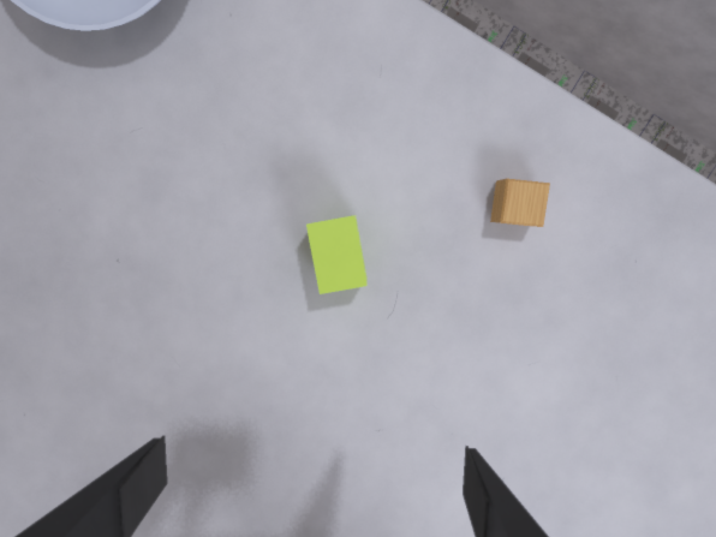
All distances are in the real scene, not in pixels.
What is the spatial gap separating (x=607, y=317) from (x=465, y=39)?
215 mm

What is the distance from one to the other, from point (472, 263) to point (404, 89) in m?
0.127

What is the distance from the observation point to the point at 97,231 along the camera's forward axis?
0.361m

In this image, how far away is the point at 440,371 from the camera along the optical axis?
369 mm

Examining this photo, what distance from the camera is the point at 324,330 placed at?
1.203 feet

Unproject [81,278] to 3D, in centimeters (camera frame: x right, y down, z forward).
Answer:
(-19.7, 0.7, 36.5)

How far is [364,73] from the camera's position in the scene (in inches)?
13.69

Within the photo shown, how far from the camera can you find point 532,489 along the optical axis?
378 mm

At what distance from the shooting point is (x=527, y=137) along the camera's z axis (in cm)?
35.1

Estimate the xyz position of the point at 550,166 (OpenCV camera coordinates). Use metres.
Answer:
(0.131, -0.069, 0.353)

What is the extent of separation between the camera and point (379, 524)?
38.2cm

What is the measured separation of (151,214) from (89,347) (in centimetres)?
10.9

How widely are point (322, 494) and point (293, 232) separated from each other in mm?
197

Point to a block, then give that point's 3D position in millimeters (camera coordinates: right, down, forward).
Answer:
[336, 254], at (-13, -9, 315)

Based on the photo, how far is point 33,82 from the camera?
35.1 centimetres
